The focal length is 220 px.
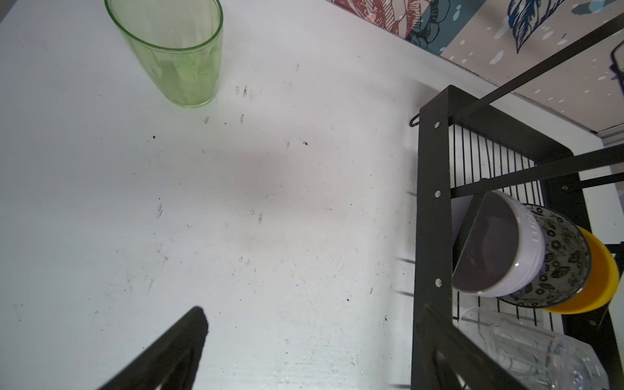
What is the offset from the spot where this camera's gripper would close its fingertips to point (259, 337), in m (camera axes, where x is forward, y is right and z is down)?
(0.126, -0.050, 0.087)

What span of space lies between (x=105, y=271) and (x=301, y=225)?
18.6 centimetres

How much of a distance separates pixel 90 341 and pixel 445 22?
2.134ft

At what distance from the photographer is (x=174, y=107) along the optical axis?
0.249m

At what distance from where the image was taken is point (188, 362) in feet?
0.271

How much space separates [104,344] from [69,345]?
24mm

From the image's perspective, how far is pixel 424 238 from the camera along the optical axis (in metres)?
0.266

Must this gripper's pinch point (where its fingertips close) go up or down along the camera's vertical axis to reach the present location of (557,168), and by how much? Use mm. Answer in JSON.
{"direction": "up", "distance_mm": 66}

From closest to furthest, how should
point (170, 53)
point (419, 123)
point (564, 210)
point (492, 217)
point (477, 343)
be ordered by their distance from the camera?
1. point (170, 53)
2. point (492, 217)
3. point (477, 343)
4. point (419, 123)
5. point (564, 210)

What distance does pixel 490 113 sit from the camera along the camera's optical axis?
33.2 cm

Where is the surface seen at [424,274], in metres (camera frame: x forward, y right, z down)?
(0.250, 0.130, 0.089)

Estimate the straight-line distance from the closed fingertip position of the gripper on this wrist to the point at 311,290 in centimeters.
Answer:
16.2

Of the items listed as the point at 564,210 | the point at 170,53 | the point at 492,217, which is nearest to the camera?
the point at 170,53

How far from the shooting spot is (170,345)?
0.239ft

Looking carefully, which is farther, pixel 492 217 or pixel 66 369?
pixel 492 217

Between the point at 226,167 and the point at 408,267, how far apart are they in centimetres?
26.0

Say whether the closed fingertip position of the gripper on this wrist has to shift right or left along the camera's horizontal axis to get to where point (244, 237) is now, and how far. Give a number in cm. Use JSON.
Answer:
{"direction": "left", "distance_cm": 7.1}

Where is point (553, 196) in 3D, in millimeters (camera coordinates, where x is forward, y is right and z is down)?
(381, 424, 9)

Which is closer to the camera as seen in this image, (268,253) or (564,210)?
(268,253)

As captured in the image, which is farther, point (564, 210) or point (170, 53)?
point (564, 210)

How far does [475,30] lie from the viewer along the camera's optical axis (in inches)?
16.73

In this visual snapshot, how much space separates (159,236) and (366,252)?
23.0cm

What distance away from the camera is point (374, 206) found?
0.300m

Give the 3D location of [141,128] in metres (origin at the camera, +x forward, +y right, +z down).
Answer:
(0.233, -0.180, -0.061)

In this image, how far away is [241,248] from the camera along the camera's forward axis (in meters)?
0.235

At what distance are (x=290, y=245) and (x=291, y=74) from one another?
221 mm

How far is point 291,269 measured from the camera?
24.5cm
